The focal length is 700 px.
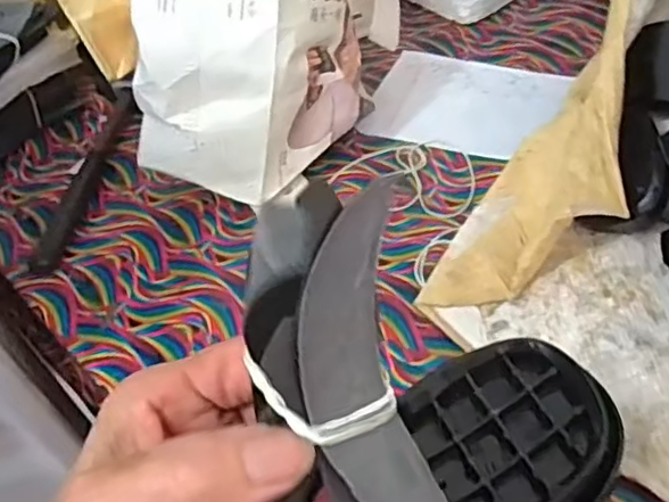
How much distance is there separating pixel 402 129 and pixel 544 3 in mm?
244

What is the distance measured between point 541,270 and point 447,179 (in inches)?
5.08

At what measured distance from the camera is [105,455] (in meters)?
0.229

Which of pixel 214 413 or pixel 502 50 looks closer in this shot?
pixel 214 413

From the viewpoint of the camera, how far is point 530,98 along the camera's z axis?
0.648 metres

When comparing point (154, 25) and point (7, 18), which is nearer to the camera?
point (154, 25)

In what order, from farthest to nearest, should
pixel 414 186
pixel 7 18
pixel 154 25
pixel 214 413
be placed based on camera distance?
pixel 7 18 > pixel 414 186 > pixel 154 25 > pixel 214 413

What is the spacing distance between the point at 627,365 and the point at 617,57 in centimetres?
21.5

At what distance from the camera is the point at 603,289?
1.630ft

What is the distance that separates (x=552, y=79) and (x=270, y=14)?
11.50 inches

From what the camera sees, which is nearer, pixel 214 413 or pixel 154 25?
pixel 214 413

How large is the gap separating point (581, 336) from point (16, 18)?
1.931 ft

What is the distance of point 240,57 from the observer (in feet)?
1.709

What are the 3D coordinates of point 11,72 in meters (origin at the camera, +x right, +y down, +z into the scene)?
(-0.305, -0.172, 0.679)

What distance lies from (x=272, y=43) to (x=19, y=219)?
0.286 meters

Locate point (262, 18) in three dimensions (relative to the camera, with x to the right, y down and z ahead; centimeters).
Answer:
(-5.2, -17.3, 51.1)

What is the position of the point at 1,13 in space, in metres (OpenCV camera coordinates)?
(-0.320, -0.232, 0.687)

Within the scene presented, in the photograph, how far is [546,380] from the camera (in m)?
0.368

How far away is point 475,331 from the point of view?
1.614 ft

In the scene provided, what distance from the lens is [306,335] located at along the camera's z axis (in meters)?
0.202

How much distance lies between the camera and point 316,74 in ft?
1.846

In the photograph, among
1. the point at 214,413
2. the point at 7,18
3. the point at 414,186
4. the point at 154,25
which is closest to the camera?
the point at 214,413

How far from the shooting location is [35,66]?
2.290ft
